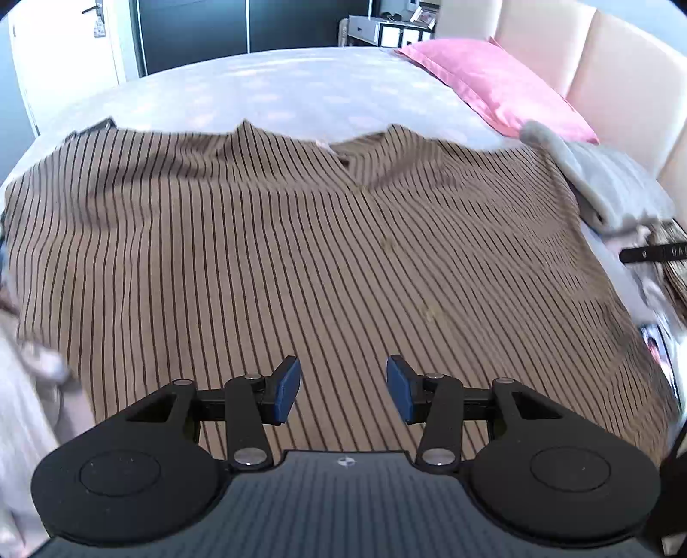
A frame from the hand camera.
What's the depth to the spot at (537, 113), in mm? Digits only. 670
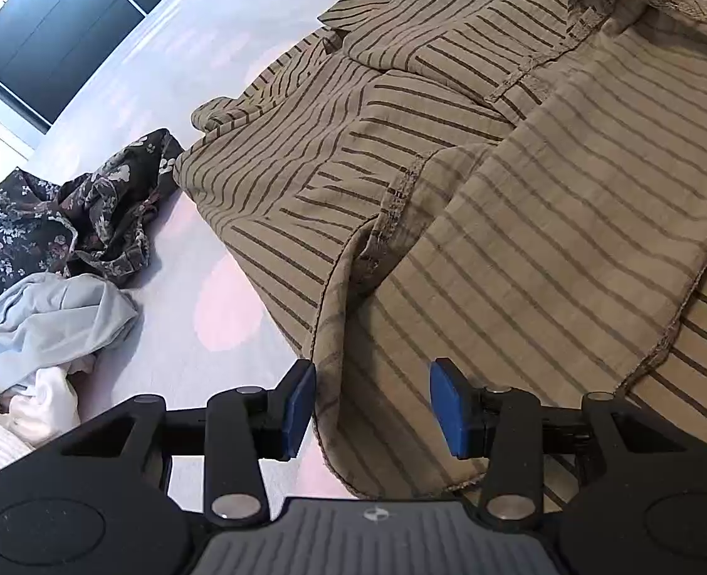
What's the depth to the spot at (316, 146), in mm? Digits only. 271
